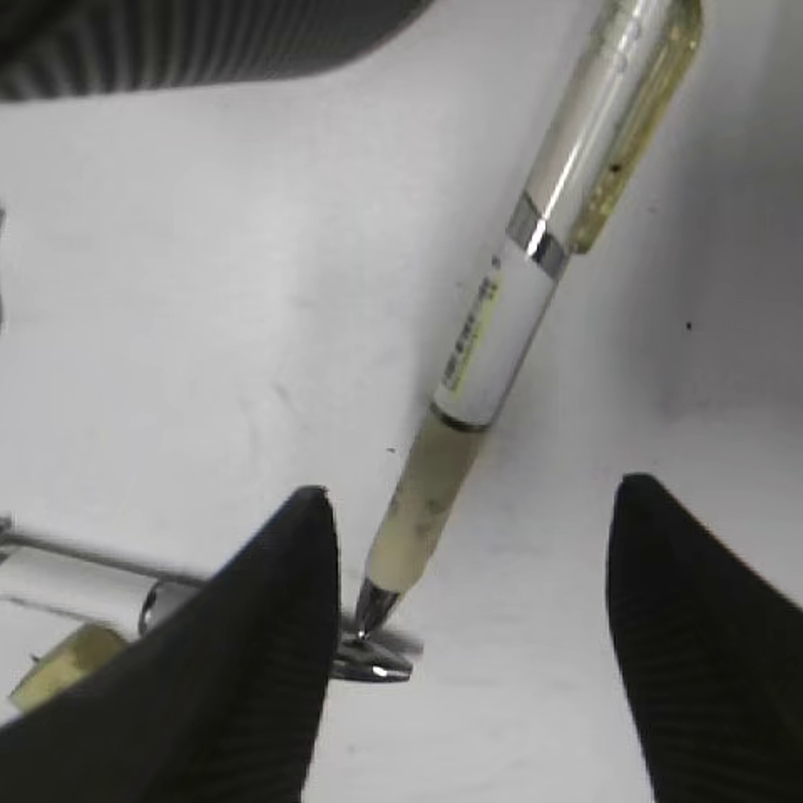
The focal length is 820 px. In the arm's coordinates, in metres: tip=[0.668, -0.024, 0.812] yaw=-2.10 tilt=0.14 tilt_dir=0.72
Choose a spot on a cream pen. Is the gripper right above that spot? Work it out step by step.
Cream pen: pixel (529, 318)
Where the gripper would land: (495, 438)
Offset right in the picture ≈ 0.006 m
Offset up in the picture ≈ 0.023 m
Picture right, in the arm's axes = (cos(yaw), sin(yaw)) = (cos(-2.10), sin(-2.10)) = (-0.505, -0.863)
Picture up, in the arm's axes = (-sin(yaw), cos(yaw)) = (0.863, -0.505)
Move = offset right * picture right + offset up * picture up = 0.006 * (-0.505, -0.863) + 0.023 * (0.863, -0.505) = (0.017, -0.017) m
Target = tip + move = (0.668, -0.024) + (0.017, -0.017) = (0.685, -0.041) m
Distance to move = sqrt(0.017^2 + (-0.017)^2) = 0.024 m
Lined up (within 0.02 m)? 0.024 >= 0.02, so no
